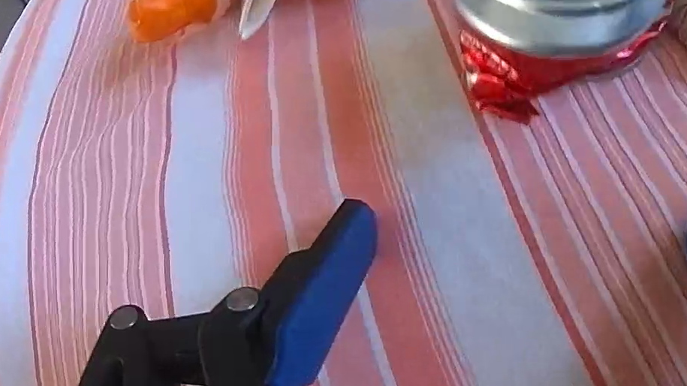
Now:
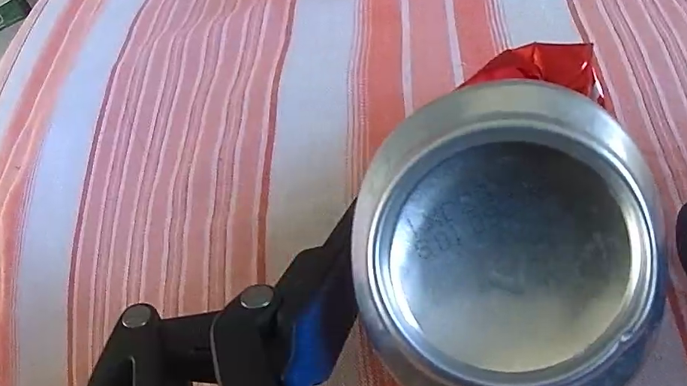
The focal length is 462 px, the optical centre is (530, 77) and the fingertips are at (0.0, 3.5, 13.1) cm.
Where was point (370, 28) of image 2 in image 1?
[240, 111]
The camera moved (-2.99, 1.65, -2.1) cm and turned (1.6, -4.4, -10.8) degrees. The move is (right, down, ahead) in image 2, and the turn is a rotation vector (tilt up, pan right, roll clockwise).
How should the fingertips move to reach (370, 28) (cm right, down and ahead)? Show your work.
Match in image 1: (240, 111)
Lens distortion: too large to triangulate
Estimated depth: about 16.2 cm
Right of the camera: about -5.9 cm
Down from the camera: about -1.8 cm
From the fingertips = (right, down, depth) - fingertips = (-5.9, -1.8, 16.2) - (0.0, 3.5, 13.1) = (-5.9, -5.3, 3.1) cm
Would closing now pinch that exact spot? no
